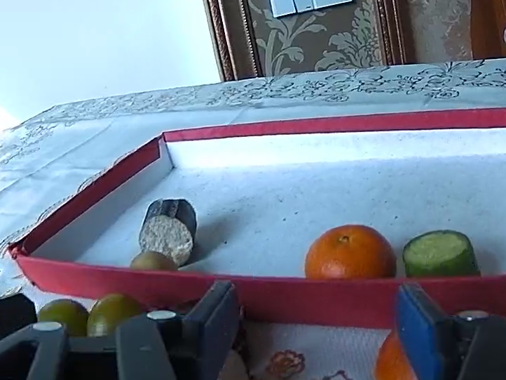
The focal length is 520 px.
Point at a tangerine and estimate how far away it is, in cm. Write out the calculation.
Position in the image: (352, 251)
Endpoints: (308, 251), (394, 251)
Size in the image = 394 − 308 = 86 px
Physical size ≈ 4.0 cm
Distance = focal length × physical size / size in the image = 520 × 4.0 / 86 = 24.2 cm
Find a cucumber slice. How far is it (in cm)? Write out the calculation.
Position in the image: (438, 253)
Endpoints: (402, 254), (474, 252)
Size in the image = √((474 − 402)² + (254 − 252)²) = 72 px
Physical size ≈ 3.2 cm
Distance = focal length × physical size / size in the image = 520 × 3.2 / 72 = 23.1 cm
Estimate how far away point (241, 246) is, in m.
0.315
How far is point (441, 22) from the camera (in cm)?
122.0
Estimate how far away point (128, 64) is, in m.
0.978
